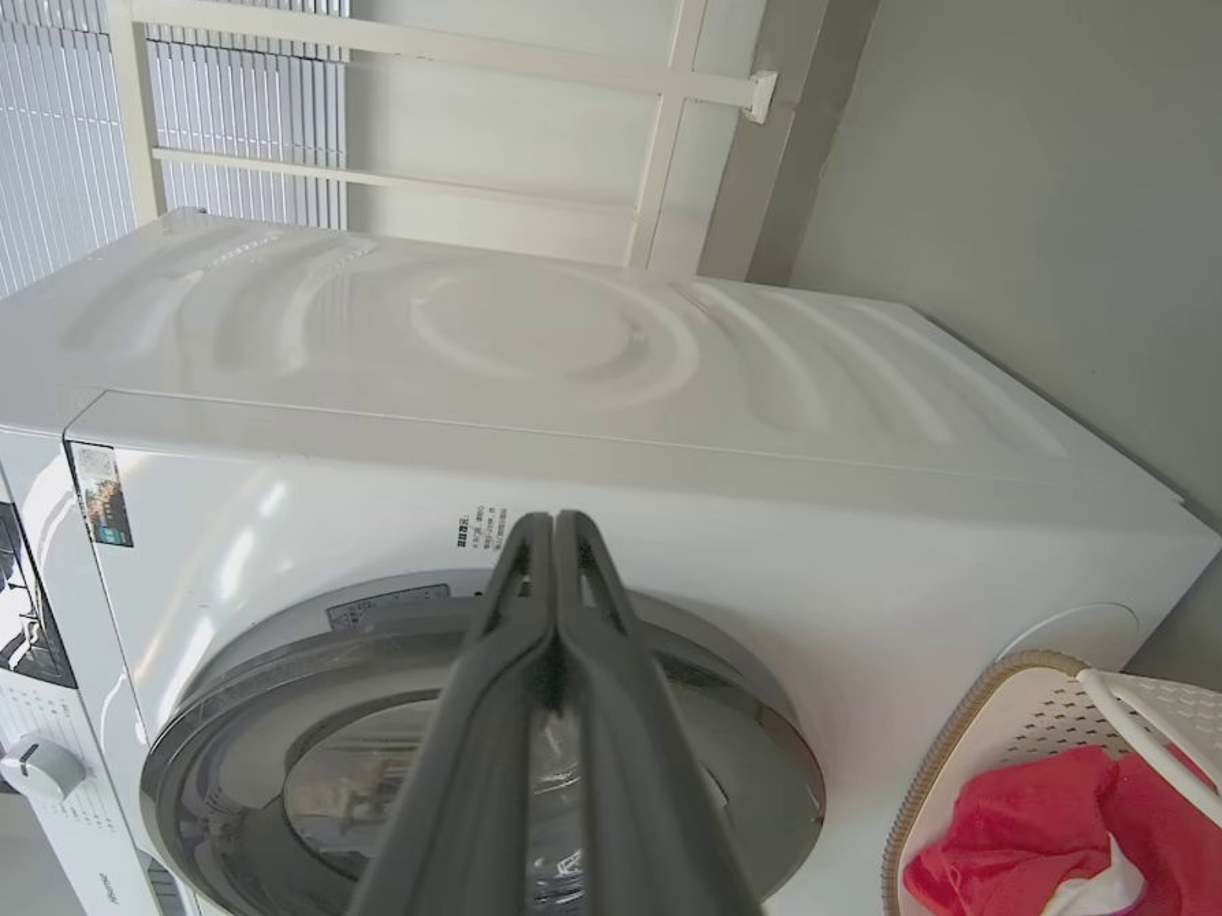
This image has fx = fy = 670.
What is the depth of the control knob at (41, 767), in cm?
49.4
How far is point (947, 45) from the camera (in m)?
0.739
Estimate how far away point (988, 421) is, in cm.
49.0
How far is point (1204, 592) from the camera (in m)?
0.420
